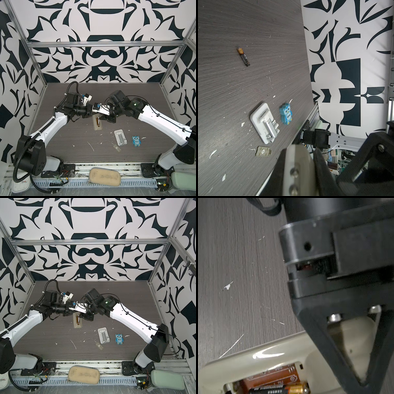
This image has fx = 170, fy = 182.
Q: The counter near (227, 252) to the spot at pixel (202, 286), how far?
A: 8.5 cm
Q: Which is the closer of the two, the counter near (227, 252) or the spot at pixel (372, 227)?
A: the spot at pixel (372, 227)
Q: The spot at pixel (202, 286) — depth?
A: 35.6 cm
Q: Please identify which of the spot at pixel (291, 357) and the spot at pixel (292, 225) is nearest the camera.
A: the spot at pixel (292, 225)
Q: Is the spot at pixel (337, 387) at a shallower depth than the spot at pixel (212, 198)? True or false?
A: true
